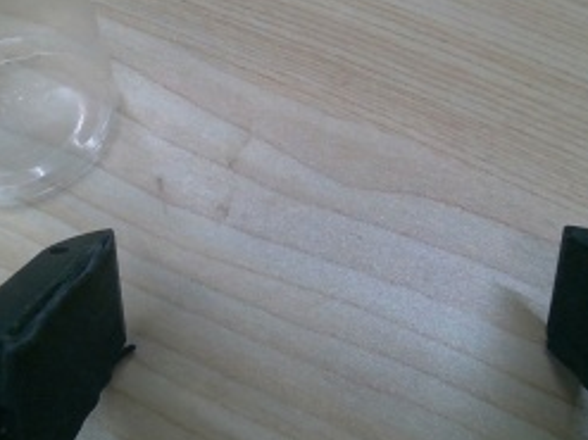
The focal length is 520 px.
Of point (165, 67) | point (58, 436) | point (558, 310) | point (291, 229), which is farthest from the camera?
point (165, 67)

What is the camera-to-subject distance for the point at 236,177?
11.8cm

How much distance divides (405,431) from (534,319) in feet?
0.113

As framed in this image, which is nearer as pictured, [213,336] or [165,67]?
[213,336]

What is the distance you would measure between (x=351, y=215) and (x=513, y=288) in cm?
3.6

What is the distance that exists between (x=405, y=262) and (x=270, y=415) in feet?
0.134

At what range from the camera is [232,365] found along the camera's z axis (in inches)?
3.86

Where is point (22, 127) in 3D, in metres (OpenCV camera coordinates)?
(-0.066, -0.023, 0.124)

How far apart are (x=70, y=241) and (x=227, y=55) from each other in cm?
7.5

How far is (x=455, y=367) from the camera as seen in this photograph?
0.098 meters

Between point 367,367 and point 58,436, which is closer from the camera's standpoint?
point 58,436

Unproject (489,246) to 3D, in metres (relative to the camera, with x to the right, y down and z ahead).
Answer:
(0.042, 0.006, 0.110)

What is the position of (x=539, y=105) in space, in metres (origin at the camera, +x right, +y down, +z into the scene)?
(0.061, -0.029, 0.129)

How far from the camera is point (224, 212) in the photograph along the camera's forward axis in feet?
0.372

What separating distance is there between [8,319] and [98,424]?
0.137 feet

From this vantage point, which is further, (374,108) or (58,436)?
(374,108)

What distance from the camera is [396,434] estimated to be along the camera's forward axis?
0.093 metres

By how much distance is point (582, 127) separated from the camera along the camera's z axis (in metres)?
0.126

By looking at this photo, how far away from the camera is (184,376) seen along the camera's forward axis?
97 millimetres

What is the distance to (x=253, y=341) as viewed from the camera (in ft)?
0.329

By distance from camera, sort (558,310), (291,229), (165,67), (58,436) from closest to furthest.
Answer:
(58,436)
(558,310)
(291,229)
(165,67)

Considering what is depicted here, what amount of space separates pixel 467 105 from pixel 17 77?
0.115 meters

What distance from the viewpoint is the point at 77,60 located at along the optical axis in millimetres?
135
